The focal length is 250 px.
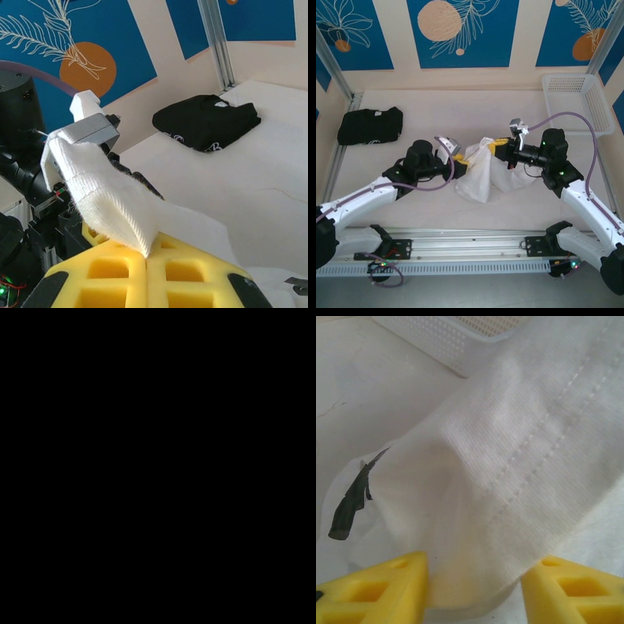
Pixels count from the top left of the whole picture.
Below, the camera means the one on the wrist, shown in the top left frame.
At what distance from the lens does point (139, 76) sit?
30.40 inches

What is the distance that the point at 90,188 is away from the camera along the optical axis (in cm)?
7.0

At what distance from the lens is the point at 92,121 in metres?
0.173

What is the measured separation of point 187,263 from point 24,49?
703mm

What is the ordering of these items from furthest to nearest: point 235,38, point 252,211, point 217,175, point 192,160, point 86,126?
1. point 235,38
2. point 192,160
3. point 217,175
4. point 252,211
5. point 86,126

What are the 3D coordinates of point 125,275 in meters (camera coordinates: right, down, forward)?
(-0.008, 0.035, 0.072)

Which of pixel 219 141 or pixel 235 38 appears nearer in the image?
pixel 219 141

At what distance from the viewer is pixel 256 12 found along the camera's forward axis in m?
0.659

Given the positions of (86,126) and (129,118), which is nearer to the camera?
(86,126)

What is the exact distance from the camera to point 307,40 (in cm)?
58.5

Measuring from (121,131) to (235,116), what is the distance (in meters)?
0.364

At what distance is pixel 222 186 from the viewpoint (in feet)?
1.648

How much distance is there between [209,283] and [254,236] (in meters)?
0.376

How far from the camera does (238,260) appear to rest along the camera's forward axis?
37.4 cm

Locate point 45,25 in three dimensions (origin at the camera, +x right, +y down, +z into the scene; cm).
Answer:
(-27.3, -32.3, 61.7)

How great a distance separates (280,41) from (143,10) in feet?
1.227

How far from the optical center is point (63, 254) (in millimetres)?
214
